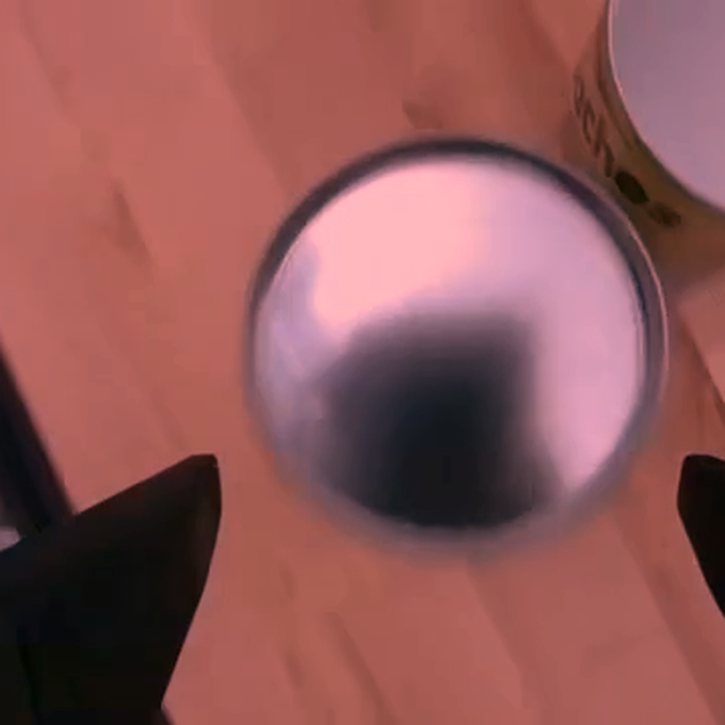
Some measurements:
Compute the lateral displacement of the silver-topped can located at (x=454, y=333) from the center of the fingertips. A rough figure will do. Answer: 2 millimetres left.
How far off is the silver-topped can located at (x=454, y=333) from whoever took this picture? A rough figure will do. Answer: Around 99 millimetres.
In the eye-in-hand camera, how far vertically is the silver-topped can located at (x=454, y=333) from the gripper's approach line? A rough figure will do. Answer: 26 millimetres up.
